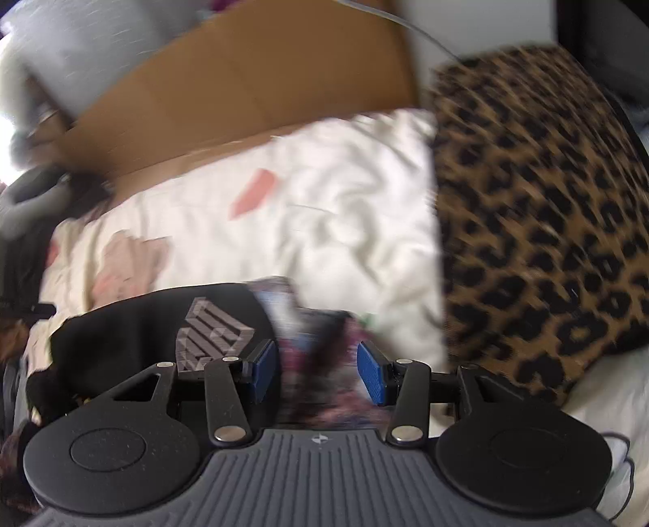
the purplish patterned fabric at (316, 365) camera depth:
19.1 cm
the leopard-print garment at (539, 202) z-depth:
14.3 cm
sensor-to-spot at pixel (357, 16) distance:
24.3 cm
camera-to-spot at pixel (321, 23) distance:
26.1 cm
distance from camera to the spot at pixel (156, 319):
24.3 cm
depth difference (the spot at pixel (261, 110) farther than the spot at pixel (211, 221)):
5.7 cm
depth reading for the spot at pixel (342, 36):
27.3 cm
the spot at pixel (399, 281) observed depth:
22.4 cm
